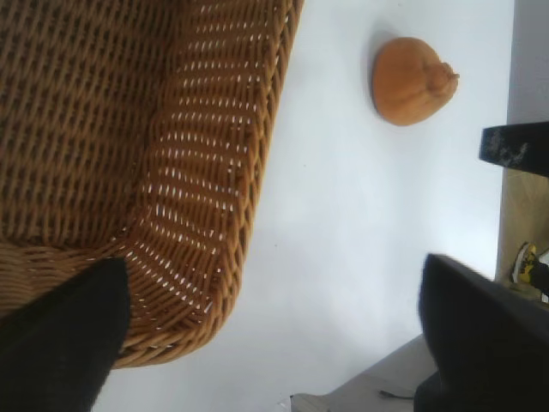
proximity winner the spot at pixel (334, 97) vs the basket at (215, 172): basket at (215, 172)
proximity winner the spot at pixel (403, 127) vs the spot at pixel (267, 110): spot at pixel (267, 110)
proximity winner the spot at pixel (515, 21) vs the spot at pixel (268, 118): spot at pixel (268, 118)
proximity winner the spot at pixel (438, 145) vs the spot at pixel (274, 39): spot at pixel (274, 39)
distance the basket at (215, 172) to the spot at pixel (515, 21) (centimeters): 55
